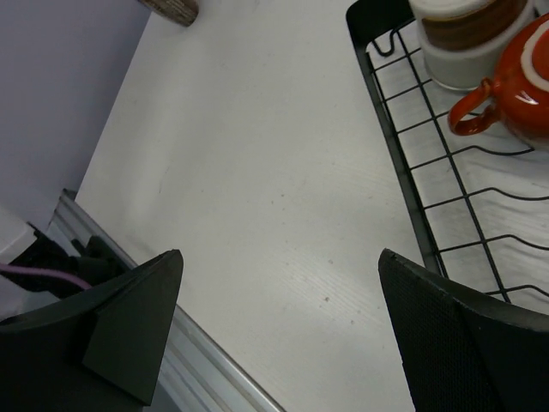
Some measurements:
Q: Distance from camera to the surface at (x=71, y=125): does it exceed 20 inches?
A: yes
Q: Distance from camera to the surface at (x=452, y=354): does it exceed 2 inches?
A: yes
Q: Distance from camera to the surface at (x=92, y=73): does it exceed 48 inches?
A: no
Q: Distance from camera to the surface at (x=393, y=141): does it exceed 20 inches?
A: no
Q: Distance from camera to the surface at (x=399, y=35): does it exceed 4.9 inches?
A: yes
